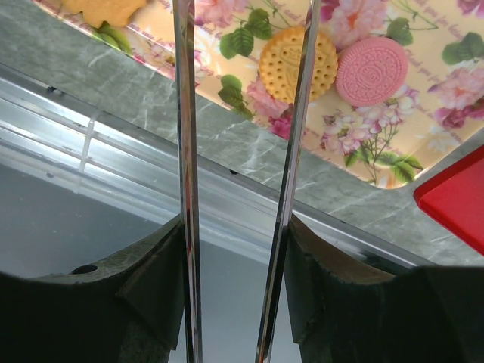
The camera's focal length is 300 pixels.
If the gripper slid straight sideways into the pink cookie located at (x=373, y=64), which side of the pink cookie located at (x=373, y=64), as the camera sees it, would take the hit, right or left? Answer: Left
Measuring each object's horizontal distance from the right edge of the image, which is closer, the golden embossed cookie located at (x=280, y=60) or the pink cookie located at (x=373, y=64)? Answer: The pink cookie
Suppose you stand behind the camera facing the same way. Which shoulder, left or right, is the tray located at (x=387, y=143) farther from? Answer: Left
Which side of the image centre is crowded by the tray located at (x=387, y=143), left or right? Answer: Right
